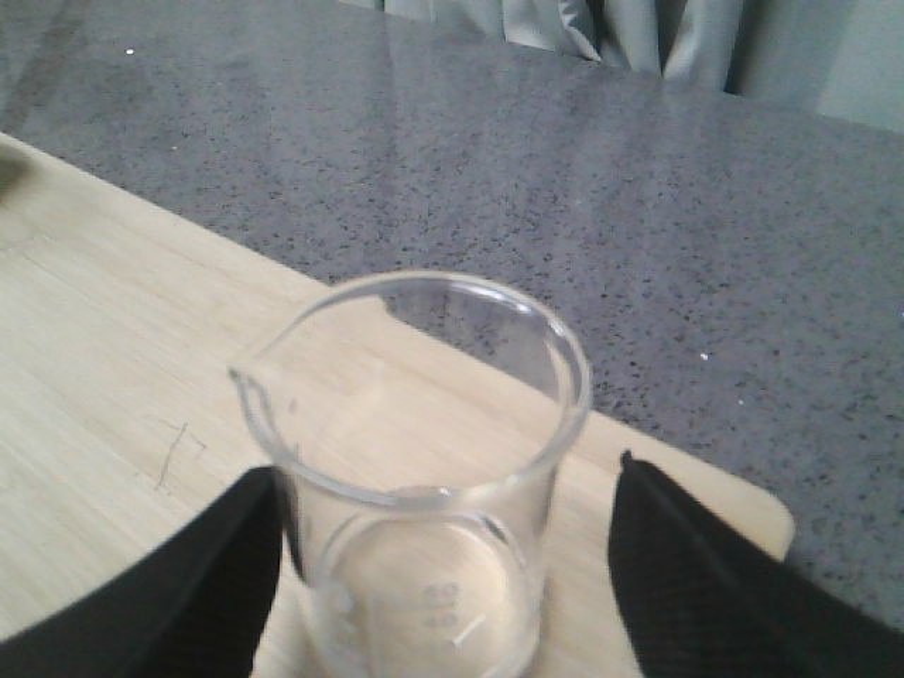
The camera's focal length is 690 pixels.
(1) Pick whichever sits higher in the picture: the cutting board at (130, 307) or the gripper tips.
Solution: The cutting board at (130, 307).
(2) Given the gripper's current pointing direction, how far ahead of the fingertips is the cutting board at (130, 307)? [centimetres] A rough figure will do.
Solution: About 10 centimetres.
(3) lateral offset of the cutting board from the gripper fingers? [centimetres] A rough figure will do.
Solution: Left 10 centimetres.
